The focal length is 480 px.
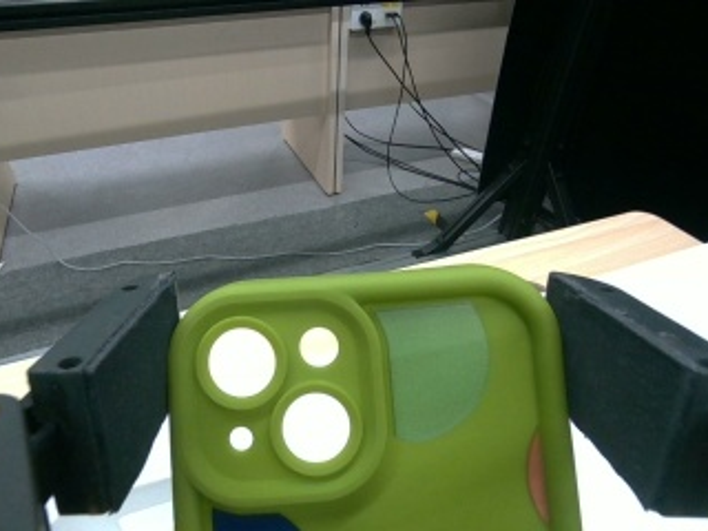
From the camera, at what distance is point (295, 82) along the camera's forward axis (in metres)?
1.562

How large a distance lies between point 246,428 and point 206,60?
5.024 ft

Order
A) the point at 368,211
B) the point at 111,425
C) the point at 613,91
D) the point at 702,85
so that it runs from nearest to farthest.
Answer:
the point at 111,425, the point at 702,85, the point at 613,91, the point at 368,211

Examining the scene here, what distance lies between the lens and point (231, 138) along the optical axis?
2.221 metres

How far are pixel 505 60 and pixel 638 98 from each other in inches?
12.65

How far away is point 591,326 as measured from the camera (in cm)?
8.4

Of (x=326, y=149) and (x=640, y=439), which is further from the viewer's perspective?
(x=326, y=149)

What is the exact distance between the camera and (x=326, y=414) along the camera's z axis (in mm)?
85

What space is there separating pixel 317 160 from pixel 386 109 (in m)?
0.709

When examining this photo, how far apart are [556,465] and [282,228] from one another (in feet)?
5.292

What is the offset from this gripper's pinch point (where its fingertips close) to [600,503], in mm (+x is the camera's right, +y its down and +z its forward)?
(157, 146, 205)

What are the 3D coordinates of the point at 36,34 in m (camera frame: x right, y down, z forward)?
(-0.826, -0.603, 1.184)

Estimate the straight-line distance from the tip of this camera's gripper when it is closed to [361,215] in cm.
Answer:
163.7

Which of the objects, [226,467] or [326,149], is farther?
[326,149]

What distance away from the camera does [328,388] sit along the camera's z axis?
85 millimetres

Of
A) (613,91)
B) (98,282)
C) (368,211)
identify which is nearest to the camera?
(613,91)

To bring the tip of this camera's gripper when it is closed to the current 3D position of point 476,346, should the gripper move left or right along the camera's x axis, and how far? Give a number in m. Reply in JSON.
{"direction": "right", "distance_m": 0.021}

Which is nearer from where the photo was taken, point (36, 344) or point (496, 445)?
point (496, 445)

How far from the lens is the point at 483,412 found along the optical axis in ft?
0.291

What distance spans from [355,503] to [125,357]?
4.8cm

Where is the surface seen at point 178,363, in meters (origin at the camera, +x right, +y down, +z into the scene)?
(-0.032, 0.018, 0.084)

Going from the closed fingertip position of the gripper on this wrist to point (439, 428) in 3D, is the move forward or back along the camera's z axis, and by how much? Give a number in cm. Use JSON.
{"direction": "back", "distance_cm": 2.6}

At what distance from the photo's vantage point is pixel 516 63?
1267 mm

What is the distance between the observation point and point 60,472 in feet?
0.214

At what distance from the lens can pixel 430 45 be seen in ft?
5.363

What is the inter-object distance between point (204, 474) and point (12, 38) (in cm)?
151.6

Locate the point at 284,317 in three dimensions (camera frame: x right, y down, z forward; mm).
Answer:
(-13, 9, 86)
